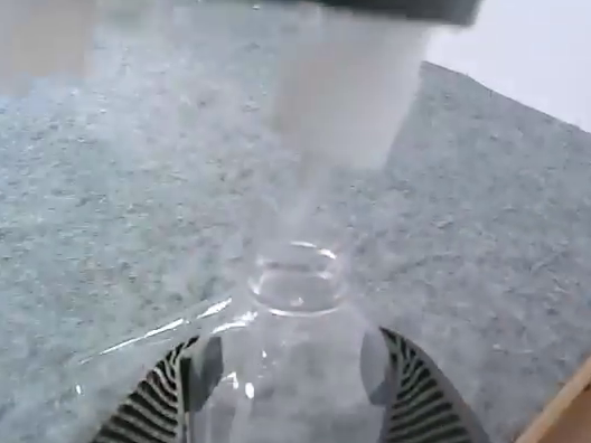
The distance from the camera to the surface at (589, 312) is 26.0 cm.
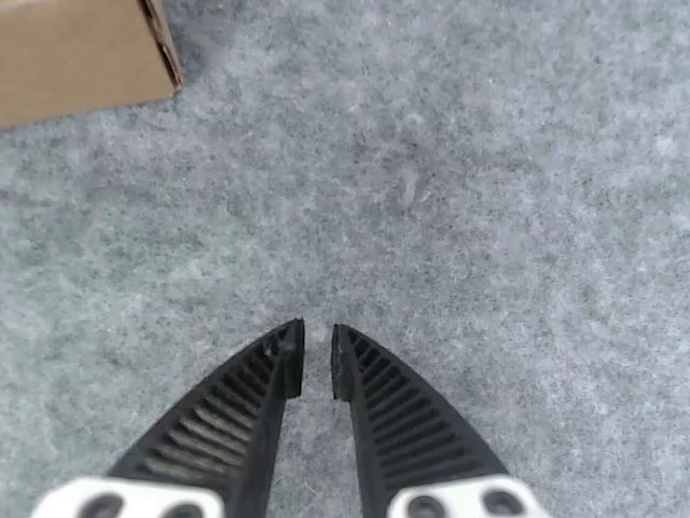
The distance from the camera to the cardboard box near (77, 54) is 14.6 cm.
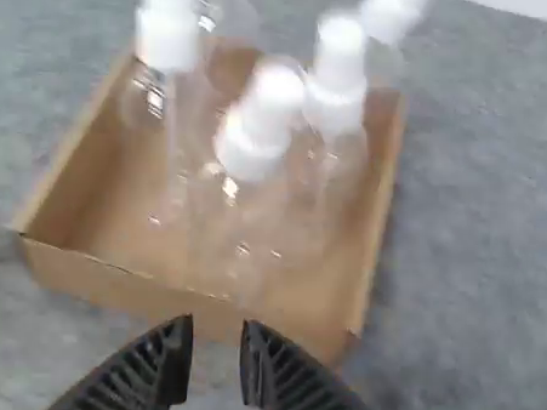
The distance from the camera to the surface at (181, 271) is 33.6 cm.
